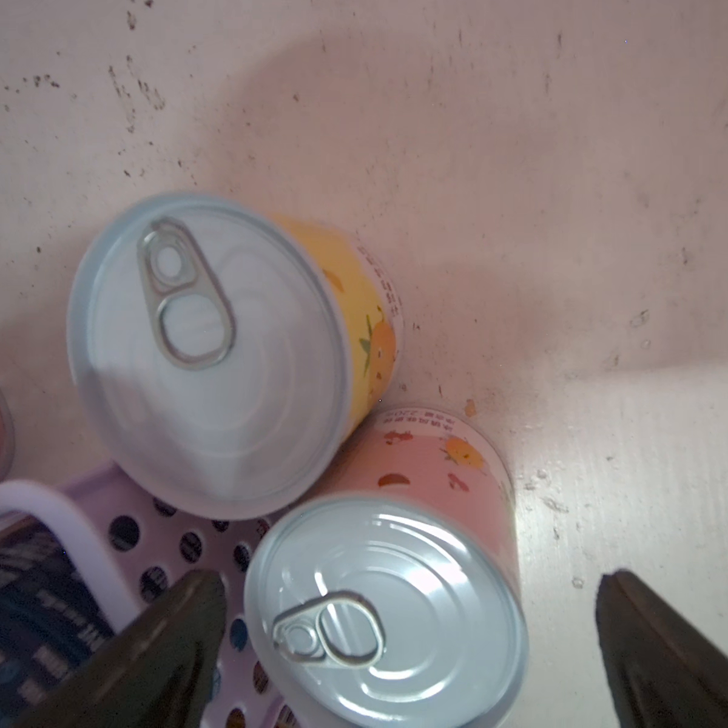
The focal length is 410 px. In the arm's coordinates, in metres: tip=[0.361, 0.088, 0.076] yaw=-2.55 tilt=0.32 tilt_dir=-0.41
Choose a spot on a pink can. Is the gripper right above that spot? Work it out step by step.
Pink can: at (383, 617)
Spot straight below the gripper: (424, 573)
Error right in the picture ≈ -0.011 m
Error up in the picture ≈ -0.015 m
Picture right, in the arm's axes = (cos(yaw), sin(yaw)) = (cos(-2.55), sin(-2.55)) = (-0.830, -0.558)
Picture up, in the arm's axes = (-sin(yaw), cos(yaw)) = (0.558, -0.830)
Move = error right × picture right + error up × picture up = -0.011 × (-0.830, -0.558) + (-0.015) × (0.558, -0.830) = (0.001, 0.019) m
Target = tip + move = (0.361, 0.088) + (0.001, 0.019) = (0.362, 0.107) m
Length of the move = √(0.001² + 0.019²) = 0.019 m
Lined up (within 0.02 m)? 0.019 < 0.02, so yes
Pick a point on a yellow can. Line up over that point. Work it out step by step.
Yellow can: at (207, 352)
Spot straight below the gripper: (424, 573)
Error right in the picture ≈ -0.055 m
Error up in the picture ≈ 0.050 m
Picture right, in the arm's axes = (cos(yaw), sin(yaw)) = (cos(-2.55), sin(-2.55)) = (-0.830, -0.558)
Picture up, in the arm's axes = (-sin(yaw), cos(yaw)) = (0.558, -0.830)
Move = error right × picture right + error up × picture up = -0.055 × (-0.830, -0.558) + 0.050 × (0.558, -0.830) = (0.074, -0.011) m
Target = tip + move = (0.361, 0.088) + (0.074, -0.011) = (0.435, 0.077) m
Length of the move = √(0.074² + (-0.011)²) = 0.075 m
Lined up before the move (within 0.02 m)? 0.075 ≥ 0.02, so no
